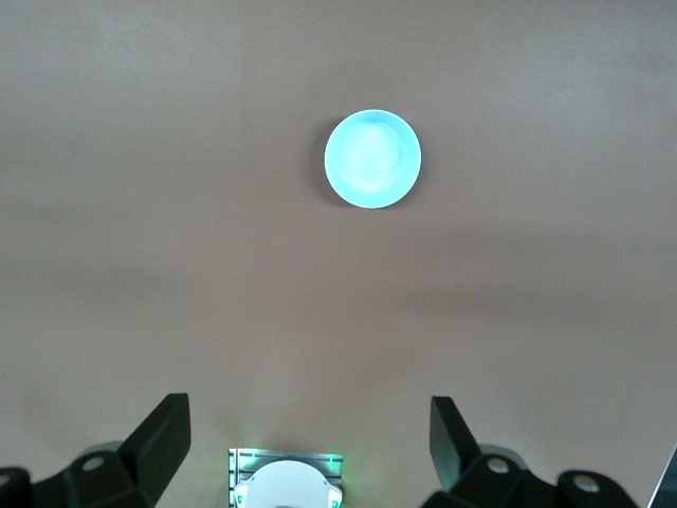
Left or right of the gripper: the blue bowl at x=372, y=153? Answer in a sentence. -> Horizontally, the blue bowl at x=372, y=153 is offset from the gripper to the right.
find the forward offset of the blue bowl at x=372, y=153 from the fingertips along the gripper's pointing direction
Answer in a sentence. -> The gripper's remaining advance to be level with the blue bowl at x=372, y=153 is 39.8 centimeters.
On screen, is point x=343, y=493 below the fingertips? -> Yes.
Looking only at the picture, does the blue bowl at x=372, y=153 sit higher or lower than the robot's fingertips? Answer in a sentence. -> In the picture, the blue bowl at x=372, y=153 appears higher than the robot's fingertips.
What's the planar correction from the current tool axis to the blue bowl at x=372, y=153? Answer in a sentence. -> To line the gripper up with the blue bowl at x=372, y=153 in its own frame, it should move 5.6 centimeters right and 14.9 centimeters up.
